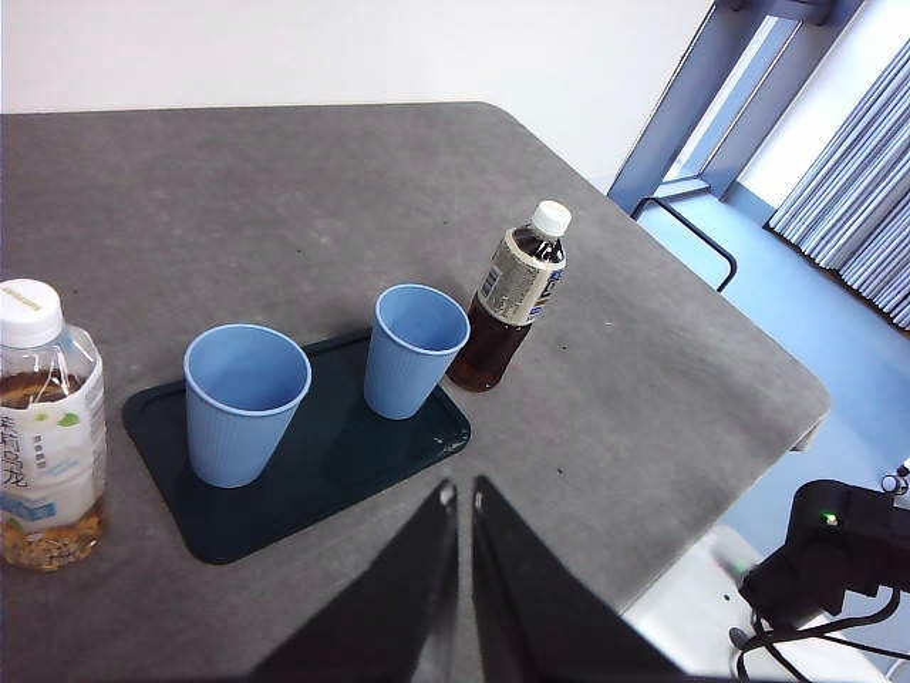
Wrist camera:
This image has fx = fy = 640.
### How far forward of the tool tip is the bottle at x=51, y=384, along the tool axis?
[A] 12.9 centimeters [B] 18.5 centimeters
B

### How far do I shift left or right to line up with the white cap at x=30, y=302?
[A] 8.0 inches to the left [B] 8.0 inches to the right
A

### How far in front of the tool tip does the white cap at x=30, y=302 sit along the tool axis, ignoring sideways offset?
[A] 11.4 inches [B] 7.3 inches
B

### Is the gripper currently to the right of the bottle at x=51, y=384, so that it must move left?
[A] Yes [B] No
A

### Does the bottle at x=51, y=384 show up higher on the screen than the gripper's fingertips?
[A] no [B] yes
B

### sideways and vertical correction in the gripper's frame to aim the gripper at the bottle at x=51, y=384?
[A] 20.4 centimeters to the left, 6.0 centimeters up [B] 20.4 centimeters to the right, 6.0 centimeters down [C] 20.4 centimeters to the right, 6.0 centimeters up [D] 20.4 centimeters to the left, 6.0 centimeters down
D

